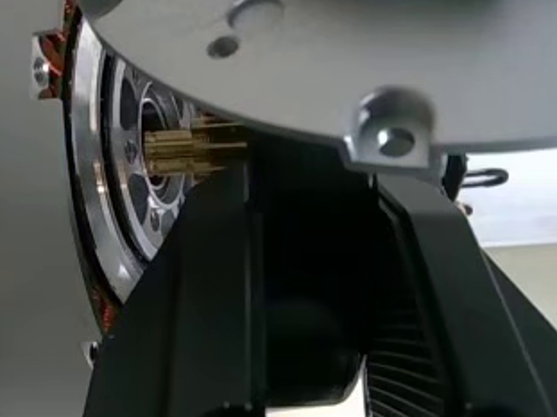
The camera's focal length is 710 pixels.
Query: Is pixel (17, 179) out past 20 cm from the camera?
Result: no
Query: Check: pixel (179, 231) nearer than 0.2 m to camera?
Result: yes
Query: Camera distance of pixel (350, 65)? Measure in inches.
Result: Its depth is about 2.4 in.
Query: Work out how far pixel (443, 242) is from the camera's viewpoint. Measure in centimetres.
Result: Roughly 7.2 cm from the viewpoint.
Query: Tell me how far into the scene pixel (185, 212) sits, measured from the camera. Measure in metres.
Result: Depth: 0.081 m.
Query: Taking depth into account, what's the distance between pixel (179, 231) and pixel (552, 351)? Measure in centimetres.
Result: Estimated: 3.9 cm.
